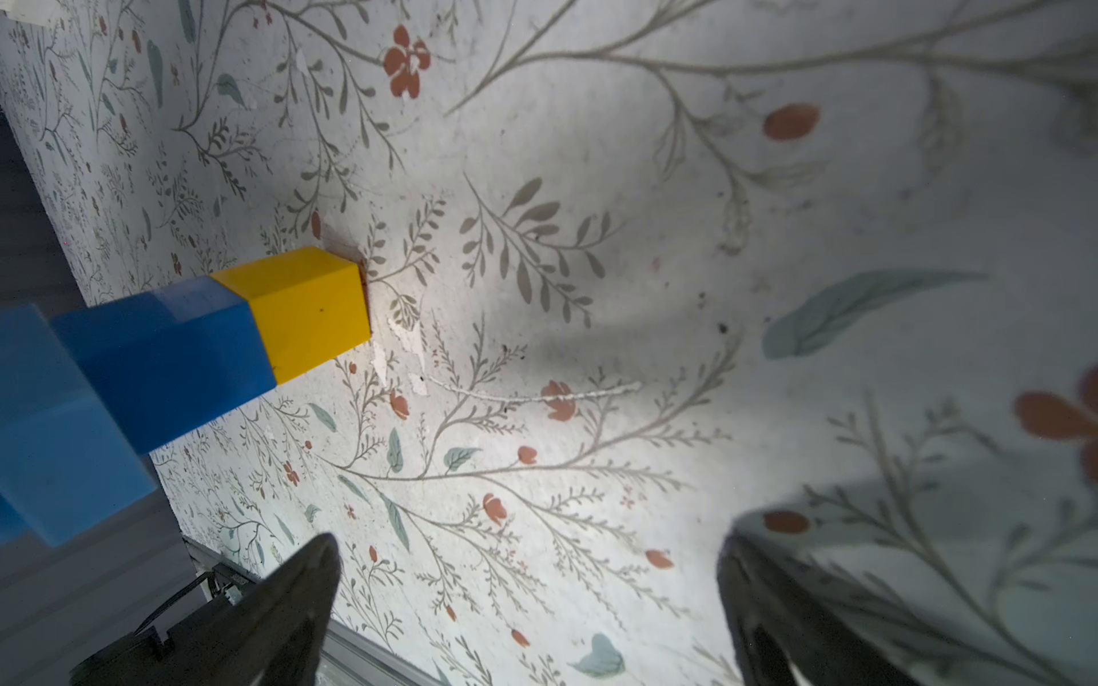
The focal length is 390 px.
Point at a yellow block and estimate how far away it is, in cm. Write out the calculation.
Position in the image: (299, 289)
Opposite edges: (275, 255), (329, 359)
Apparent size = sqrt((329 - 275)**2 + (359 - 255)**2) = 117 px
Real size ~ 4.3 cm
Depth = focal length * real size / apparent size = 390 * 4.3 / 117 = 14.3 cm
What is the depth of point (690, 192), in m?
0.081
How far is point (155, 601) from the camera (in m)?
0.592
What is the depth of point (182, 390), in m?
0.111
